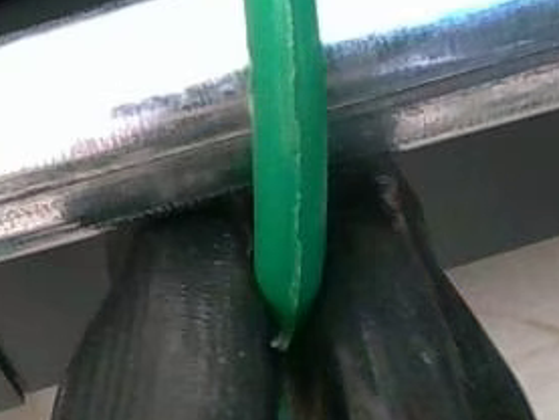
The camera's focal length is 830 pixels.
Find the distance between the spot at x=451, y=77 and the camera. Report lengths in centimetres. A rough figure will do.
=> 9
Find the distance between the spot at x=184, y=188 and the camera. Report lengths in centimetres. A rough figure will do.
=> 8
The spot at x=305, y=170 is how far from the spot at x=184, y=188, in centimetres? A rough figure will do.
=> 2
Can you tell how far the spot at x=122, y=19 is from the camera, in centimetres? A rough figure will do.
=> 8
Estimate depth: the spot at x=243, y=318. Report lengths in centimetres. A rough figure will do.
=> 7
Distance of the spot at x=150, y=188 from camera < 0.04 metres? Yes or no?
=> No
